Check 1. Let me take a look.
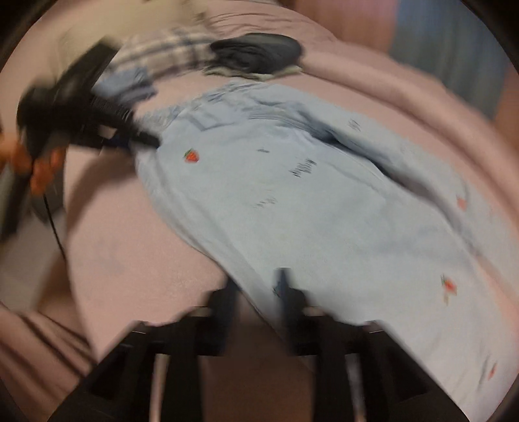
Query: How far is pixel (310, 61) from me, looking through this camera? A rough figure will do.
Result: 17 inches
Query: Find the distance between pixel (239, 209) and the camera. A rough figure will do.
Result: 5 inches
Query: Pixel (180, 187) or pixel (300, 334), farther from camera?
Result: pixel (180, 187)
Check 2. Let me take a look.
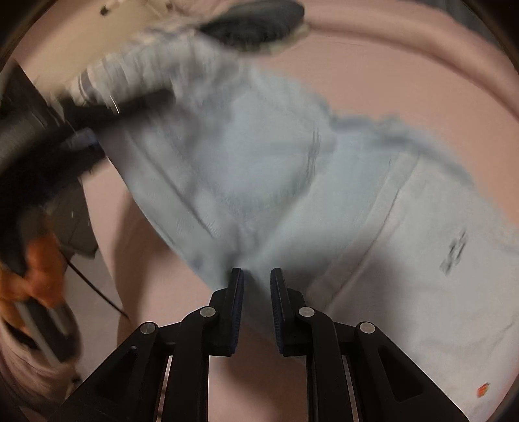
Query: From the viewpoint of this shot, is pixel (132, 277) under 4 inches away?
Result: no
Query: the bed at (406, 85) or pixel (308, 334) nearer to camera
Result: pixel (308, 334)
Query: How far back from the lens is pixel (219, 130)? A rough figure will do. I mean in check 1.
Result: 8 inches
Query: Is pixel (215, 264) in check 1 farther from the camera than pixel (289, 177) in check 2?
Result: no
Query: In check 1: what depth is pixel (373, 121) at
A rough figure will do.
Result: 8 inches
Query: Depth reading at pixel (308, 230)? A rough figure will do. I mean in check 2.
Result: 5 inches
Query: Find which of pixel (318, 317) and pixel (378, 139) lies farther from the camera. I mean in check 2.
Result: pixel (378, 139)
